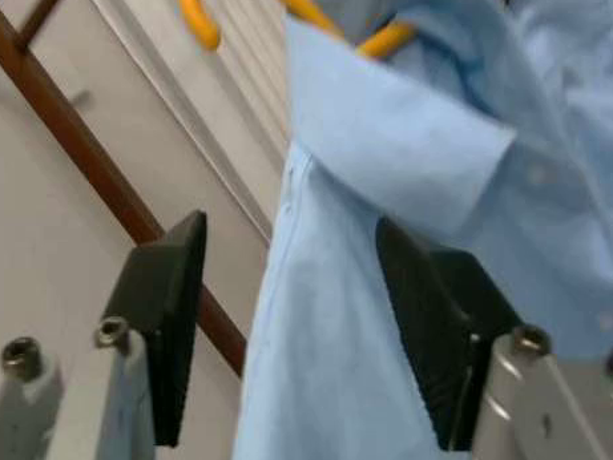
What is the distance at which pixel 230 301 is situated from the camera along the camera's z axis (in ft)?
3.311

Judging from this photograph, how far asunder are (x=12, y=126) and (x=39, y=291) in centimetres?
25.1

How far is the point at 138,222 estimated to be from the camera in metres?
0.700

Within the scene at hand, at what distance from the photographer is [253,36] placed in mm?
1126

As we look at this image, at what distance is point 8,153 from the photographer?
2.183ft

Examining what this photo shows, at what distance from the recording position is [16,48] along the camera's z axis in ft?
2.184

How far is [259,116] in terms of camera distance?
116.4 cm

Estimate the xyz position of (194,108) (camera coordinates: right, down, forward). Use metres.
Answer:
(-0.291, -0.236, 1.095)

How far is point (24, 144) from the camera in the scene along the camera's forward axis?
0.701 meters

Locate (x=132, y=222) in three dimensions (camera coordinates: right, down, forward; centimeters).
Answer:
(-30.0, -1.0, 71.0)

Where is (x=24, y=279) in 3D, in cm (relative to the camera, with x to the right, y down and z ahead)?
(-42.0, 5.5, 59.2)

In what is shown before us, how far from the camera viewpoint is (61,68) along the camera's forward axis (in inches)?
33.80

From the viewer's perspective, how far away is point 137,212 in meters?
0.702
